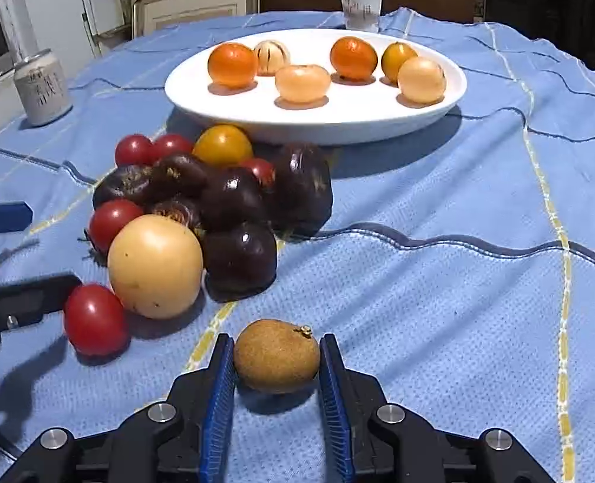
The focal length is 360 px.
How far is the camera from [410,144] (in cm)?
24.1

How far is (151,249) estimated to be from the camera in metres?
0.129

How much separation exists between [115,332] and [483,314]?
0.503ft

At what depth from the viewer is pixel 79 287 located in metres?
0.134

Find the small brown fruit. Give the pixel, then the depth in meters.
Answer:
[275,361], 0.108 meters

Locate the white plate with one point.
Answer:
(451,96)

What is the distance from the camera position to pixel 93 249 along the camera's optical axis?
0.187 metres

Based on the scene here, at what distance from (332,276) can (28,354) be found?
0.152m

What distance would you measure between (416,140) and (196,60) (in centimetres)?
22.9

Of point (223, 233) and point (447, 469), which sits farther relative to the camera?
point (223, 233)

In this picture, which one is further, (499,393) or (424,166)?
(424,166)

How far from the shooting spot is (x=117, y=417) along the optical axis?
114mm

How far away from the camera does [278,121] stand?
201mm

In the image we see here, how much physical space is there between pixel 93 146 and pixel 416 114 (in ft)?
0.874

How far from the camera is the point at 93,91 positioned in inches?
15.72

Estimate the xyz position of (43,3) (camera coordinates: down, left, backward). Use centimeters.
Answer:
(-98.4, 100.2, -95.4)

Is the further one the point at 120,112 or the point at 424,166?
the point at 120,112

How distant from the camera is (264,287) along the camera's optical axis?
0.158 m

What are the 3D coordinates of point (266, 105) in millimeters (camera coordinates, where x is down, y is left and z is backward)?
(-114, 25, -288)
